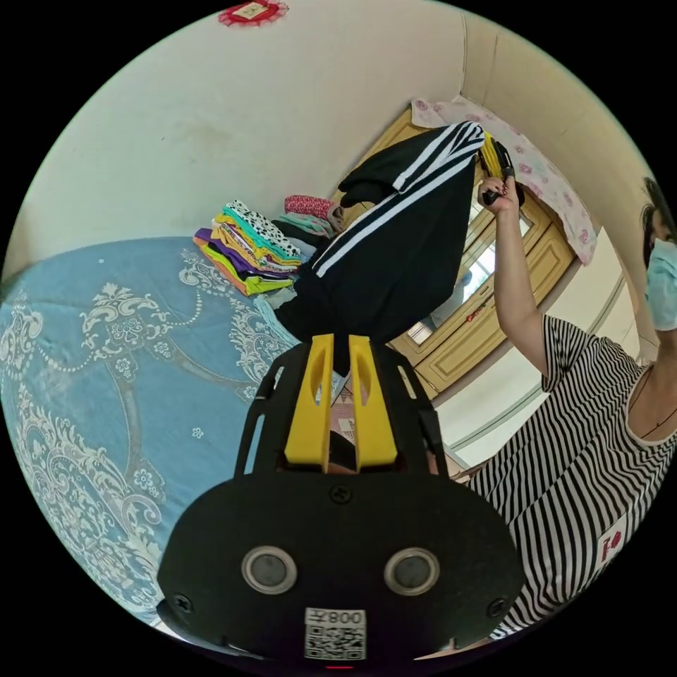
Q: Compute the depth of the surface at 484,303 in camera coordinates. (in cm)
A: 128.8
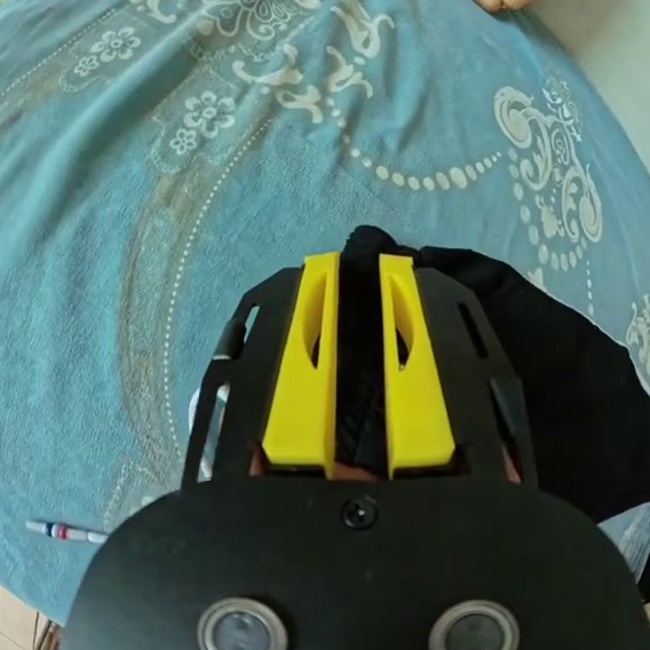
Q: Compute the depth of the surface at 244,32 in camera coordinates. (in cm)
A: 18.0
